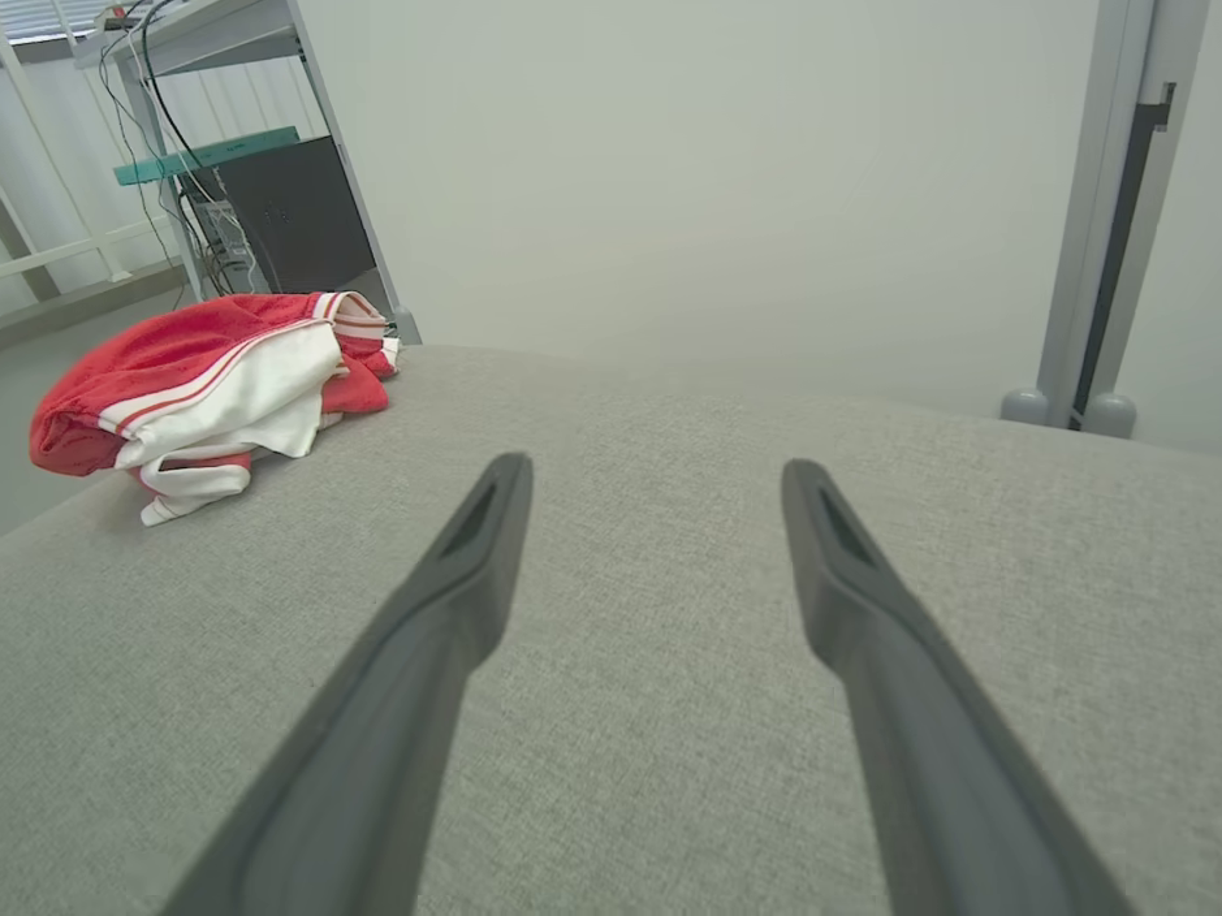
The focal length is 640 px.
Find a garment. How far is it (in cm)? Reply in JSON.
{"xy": [204, 384], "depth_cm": 38.6}
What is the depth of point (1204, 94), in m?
0.44
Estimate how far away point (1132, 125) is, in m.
0.47
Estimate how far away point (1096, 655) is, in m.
0.21
